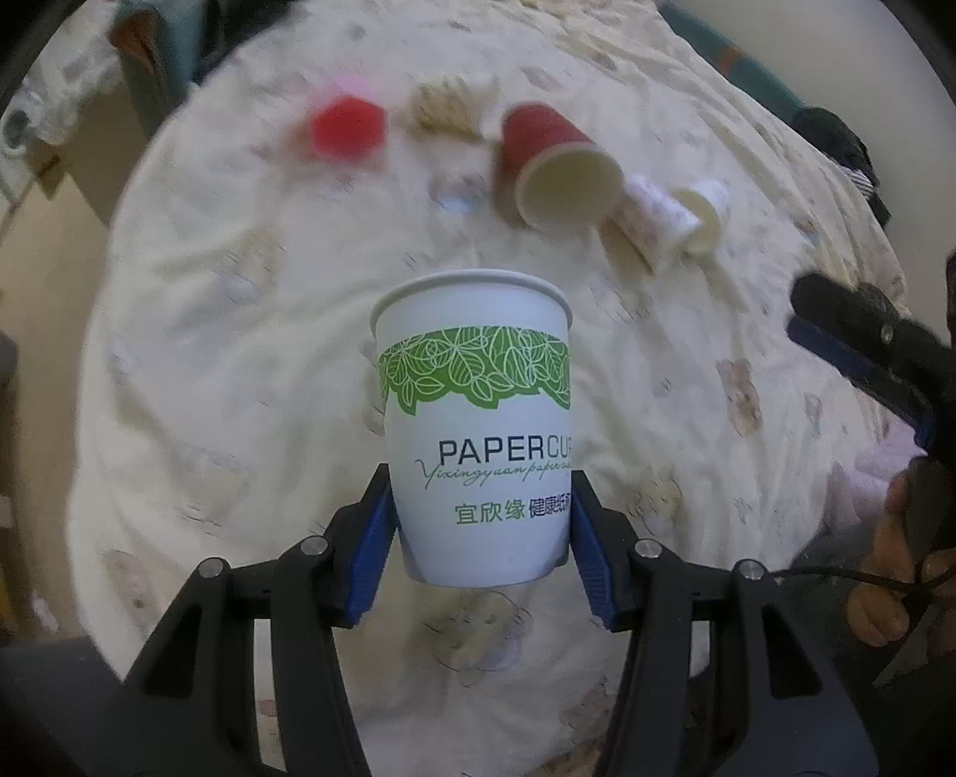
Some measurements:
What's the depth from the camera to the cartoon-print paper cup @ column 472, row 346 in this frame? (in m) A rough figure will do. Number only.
0.09
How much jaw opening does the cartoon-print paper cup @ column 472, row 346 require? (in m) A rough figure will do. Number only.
0.05
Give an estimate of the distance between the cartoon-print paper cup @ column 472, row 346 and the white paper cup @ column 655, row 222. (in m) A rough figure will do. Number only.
0.25
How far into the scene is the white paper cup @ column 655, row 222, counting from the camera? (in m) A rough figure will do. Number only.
0.25
